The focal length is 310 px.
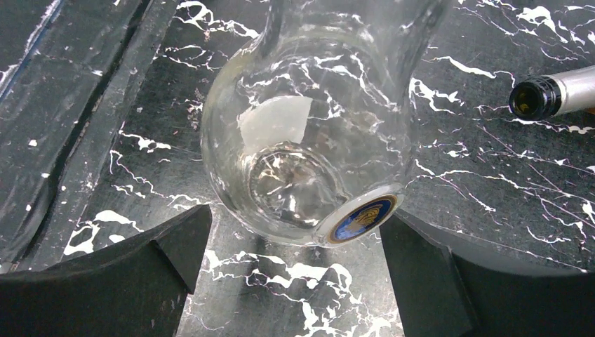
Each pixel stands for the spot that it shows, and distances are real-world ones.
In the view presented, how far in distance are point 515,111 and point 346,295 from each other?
18.0 centimetres

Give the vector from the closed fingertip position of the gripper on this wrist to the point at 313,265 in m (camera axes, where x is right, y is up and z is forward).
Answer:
(0.014, -0.055, 0.089)

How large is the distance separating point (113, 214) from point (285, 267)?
14.0 cm

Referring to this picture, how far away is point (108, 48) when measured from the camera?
27.4 centimetres

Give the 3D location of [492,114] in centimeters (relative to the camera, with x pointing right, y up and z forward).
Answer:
(18.5, 5.5, 28.8)

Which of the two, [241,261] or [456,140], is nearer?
[241,261]

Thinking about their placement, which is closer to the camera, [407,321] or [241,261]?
[407,321]

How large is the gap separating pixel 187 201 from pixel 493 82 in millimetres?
306

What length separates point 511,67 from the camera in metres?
0.303

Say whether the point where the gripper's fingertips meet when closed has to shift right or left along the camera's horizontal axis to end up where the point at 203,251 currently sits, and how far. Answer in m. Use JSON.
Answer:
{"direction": "left", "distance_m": 0.042}

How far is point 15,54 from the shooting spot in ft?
0.845

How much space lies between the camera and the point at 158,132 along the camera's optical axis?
0.834 feet

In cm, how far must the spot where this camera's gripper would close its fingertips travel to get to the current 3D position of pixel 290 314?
11.9

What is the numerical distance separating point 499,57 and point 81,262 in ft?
1.217

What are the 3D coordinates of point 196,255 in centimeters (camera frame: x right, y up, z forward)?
(-4.4, -3.6, 13.1)

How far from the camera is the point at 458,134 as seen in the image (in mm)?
279

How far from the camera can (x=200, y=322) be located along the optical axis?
0.221 meters

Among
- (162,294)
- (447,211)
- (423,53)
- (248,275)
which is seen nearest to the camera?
(162,294)

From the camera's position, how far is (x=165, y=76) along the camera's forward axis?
0.878 ft

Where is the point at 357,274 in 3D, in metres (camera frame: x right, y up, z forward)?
(0.047, -0.081, 0.240)

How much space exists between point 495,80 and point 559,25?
0.110 meters

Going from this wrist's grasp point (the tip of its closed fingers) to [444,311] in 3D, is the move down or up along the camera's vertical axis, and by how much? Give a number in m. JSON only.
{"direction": "down", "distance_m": 0.020}

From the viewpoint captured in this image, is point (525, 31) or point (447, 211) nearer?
point (447, 211)

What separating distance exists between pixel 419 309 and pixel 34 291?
0.333 feet

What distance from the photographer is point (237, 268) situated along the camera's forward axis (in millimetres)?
233

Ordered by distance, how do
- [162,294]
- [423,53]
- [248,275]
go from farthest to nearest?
[423,53] → [248,275] → [162,294]

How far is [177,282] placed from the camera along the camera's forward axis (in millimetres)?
111
